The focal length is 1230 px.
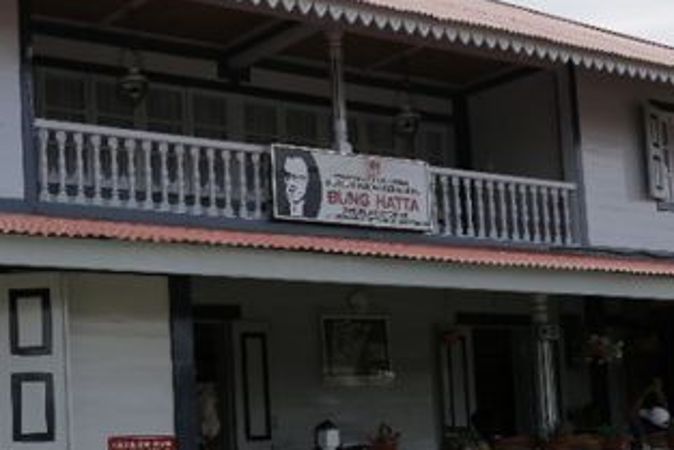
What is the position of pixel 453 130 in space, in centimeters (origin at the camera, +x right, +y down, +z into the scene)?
(136, -111, 1528)

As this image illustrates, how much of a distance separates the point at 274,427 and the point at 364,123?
3649 millimetres

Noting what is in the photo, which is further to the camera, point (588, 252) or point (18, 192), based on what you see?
point (588, 252)

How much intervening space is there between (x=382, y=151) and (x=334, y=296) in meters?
1.82

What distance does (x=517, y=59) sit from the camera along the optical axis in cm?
1304

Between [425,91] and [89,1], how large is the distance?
4820 millimetres

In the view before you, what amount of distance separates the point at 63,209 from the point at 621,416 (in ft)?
30.0

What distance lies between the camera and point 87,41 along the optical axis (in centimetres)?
1223

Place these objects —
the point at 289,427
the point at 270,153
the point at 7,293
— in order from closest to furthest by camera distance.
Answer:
the point at 7,293, the point at 270,153, the point at 289,427

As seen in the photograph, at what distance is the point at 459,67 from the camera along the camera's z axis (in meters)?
14.6

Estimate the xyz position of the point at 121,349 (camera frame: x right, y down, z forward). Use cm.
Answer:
(-172, 100, 976)

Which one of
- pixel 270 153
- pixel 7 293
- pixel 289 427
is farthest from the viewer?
pixel 289 427

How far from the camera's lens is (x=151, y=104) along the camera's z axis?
41.5 ft

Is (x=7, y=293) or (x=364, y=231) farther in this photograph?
(x=364, y=231)

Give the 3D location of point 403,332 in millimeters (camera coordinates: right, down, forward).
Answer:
(769, 1261, 14606)

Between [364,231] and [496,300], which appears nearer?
[364,231]

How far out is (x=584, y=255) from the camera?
13.7m

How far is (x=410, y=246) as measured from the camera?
1177cm

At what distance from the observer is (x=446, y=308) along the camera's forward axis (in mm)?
14972

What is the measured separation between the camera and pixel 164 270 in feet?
30.8

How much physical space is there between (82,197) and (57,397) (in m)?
1.90

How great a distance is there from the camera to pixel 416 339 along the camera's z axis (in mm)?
14733

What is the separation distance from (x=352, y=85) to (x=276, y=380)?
11.4 ft
